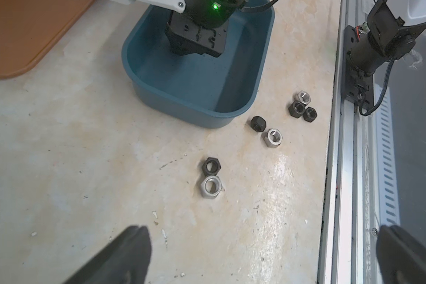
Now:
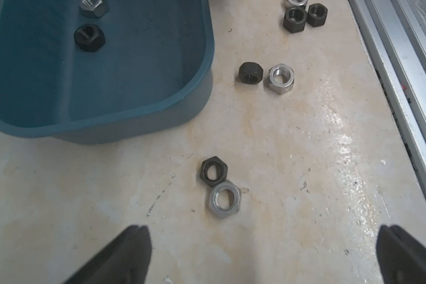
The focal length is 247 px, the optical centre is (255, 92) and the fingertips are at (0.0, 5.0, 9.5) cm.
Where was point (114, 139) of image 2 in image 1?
[162, 110]
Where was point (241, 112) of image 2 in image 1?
[241, 143]
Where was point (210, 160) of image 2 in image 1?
[212, 158]
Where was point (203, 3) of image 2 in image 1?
[259, 72]
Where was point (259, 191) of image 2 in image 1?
[230, 194]
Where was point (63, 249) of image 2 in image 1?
[100, 157]
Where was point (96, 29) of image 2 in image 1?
[186, 43]
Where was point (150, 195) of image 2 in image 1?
[167, 157]
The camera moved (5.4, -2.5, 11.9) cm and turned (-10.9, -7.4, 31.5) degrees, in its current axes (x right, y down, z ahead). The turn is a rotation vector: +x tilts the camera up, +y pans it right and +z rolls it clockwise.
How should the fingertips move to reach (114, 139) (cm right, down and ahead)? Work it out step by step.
Same point in image 1: (162, 110)
Lens distortion: small
Without the rotation = (162, 110) rotated by (10.9, 7.4, -31.5) degrees = (206, 101)
Parallax in x = 206 - 114 = 92 px
Pixels from centre = 206 - 255 = -49 px
Depth = (focal length * move right - pixels from centre * move ahead) / parallax = (247 * 5.4 - (-49) * 11.9) / 92 = (1333.8 - (-583.1)) / 92 = 1916.9 / 92 = 20.8 cm
Right of the camera ≈ -11.9 cm
Down from the camera ≈ 3.7 cm
From the fingertips = (right, down, depth) - fingertips = (-11.9, 3.7, 20.8) - (0.0, 5.0, 9.5) = (-11.9, -1.3, 11.3) cm
Would closing now pinch that exact spot? no
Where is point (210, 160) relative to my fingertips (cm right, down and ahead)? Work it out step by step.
Same point in image 1: (212, 158)
Lens distortion: small
Without the rotation = (212, 158) rotated by (10.9, 7.4, -31.5) degrees = (270, 115)
Parallax in x = 270 - 210 = 60 px
Pixels from centre = 270 - 255 = 15 px
Depth = (focal length * move right - pixels from centre * move ahead) / parallax = (247 * 5.4 - 15 * 11.9) / 60 = (1333.8 - 178.5) / 60 = 1155.3 / 60 = 19.3 cm
Right of the camera ≈ -3.6 cm
Down from the camera ≈ 4.9 cm
From the fingertips = (right, down, depth) - fingertips = (-3.6, 4.9, 19.3) - (0.0, 5.0, 9.5) = (-3.6, -0.1, 9.8) cm
Would closing now pinch that exact spot? no
